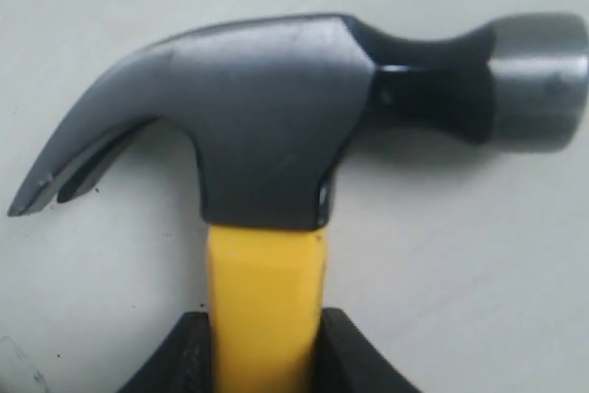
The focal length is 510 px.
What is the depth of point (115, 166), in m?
0.131
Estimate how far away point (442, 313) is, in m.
0.116
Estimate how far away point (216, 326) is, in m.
0.102
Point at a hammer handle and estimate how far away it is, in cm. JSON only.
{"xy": [264, 272], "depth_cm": 9.4}
